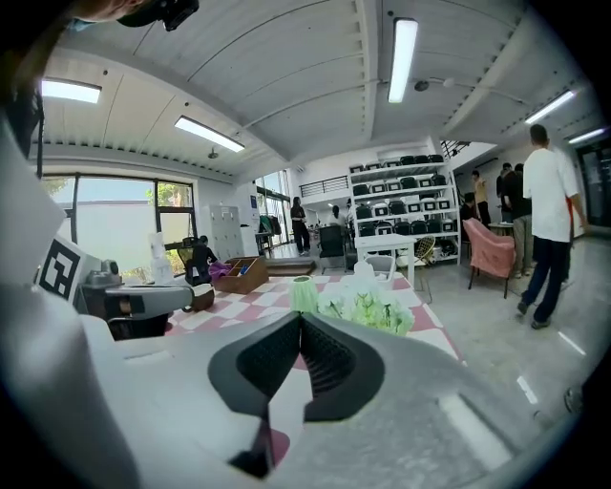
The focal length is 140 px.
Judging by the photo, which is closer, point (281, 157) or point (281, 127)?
point (281, 127)

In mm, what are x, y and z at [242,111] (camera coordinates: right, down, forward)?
(-905, -1954, 1640)

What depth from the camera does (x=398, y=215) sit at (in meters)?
2.24

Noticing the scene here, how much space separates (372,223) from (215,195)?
386.0cm

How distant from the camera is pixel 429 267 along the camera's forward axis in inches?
82.73

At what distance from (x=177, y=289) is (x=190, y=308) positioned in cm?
34.0

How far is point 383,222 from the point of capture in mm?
2520

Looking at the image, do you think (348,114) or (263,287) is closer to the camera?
(263,287)

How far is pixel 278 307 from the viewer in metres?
0.38

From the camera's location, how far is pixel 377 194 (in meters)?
2.34

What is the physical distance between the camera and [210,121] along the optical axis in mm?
1639

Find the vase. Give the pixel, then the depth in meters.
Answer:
(304, 294), 0.219 meters

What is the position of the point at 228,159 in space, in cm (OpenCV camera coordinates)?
(-176.5, -194.3, 293.3)

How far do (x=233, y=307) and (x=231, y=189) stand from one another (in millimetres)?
4382

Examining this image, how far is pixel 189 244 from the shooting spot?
202.0 cm

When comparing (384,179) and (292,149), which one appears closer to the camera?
(384,179)

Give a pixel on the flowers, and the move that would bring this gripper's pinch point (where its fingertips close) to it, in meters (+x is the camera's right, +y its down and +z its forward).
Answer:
(367, 307), offset (0.096, 0.039, 0.074)

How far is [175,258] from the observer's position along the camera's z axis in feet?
8.55

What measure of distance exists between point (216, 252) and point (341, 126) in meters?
3.72
